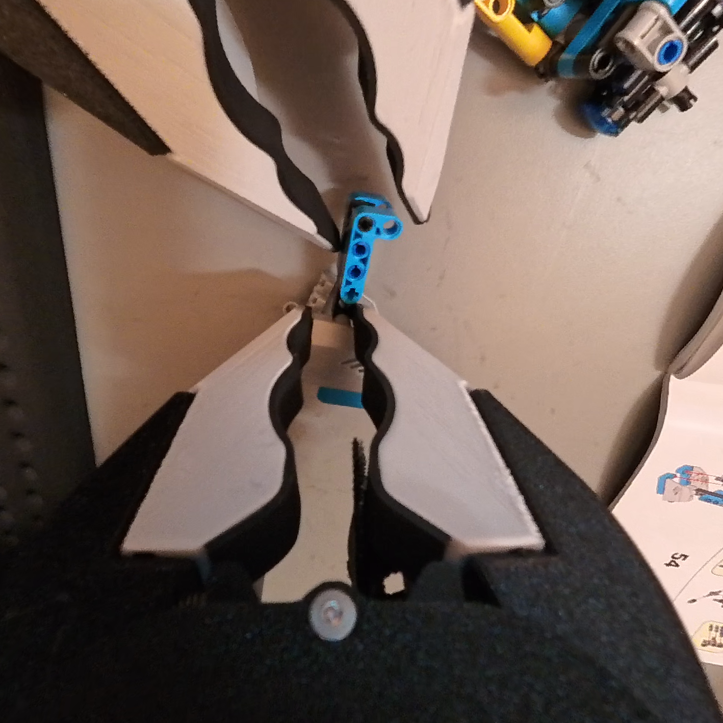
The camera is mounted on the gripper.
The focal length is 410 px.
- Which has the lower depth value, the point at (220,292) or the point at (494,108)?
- The point at (494,108).
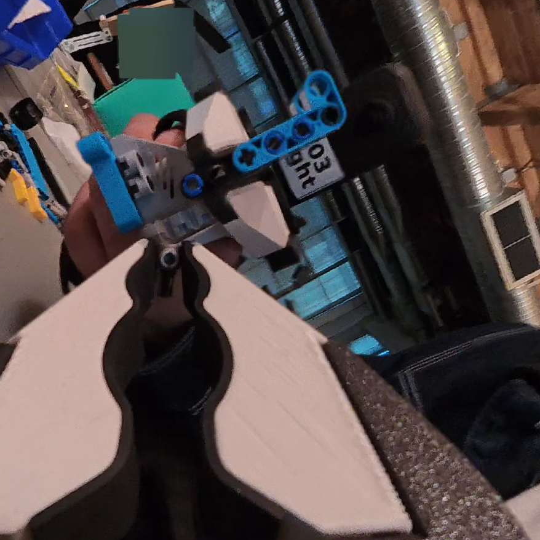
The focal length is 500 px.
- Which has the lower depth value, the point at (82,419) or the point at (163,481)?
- The point at (82,419).
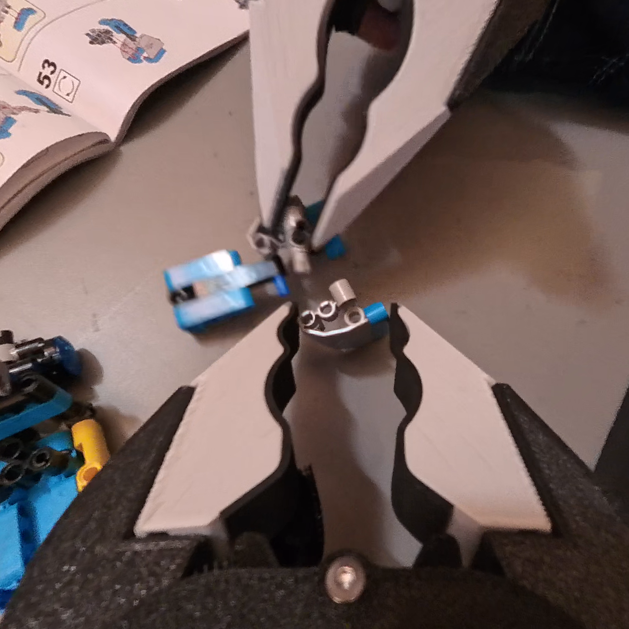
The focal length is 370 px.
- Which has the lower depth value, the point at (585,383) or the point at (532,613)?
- The point at (532,613).
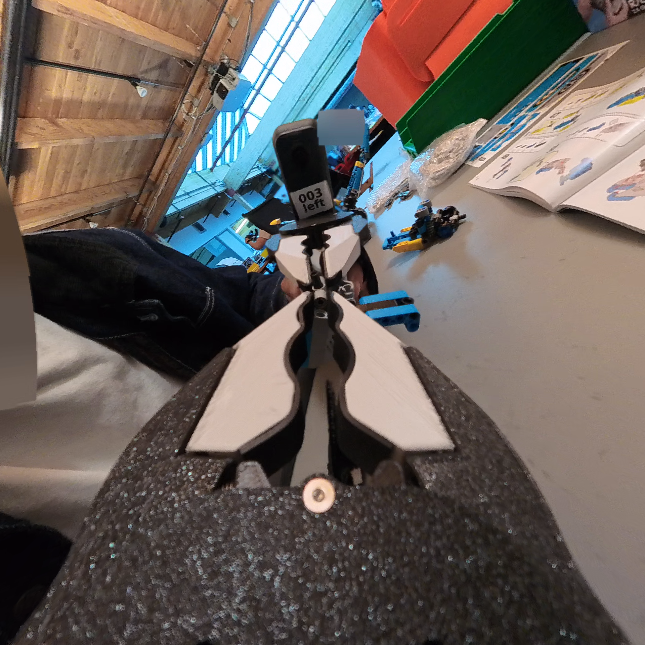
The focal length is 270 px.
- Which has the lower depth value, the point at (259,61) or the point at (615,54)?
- The point at (615,54).
